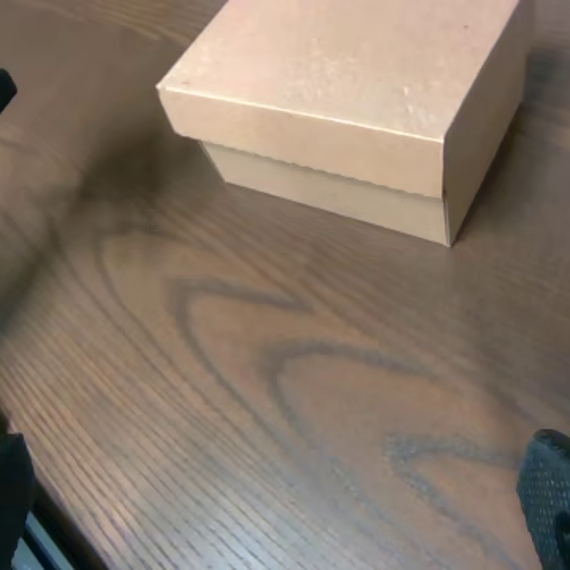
Input: To get the box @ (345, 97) straight ahead of the gripper, up or down in its camera view?
A. up B. down
Output: A
Input: Which way, and how far, should the hand shift sideways to be centered on the box?
A. left 38 mm B. right 38 mm
Output: B
Input: How far past the fingertips, in the pointing direction, is the box?
A. 129 mm B. 75 mm C. 43 mm D. 224 mm
Output: D
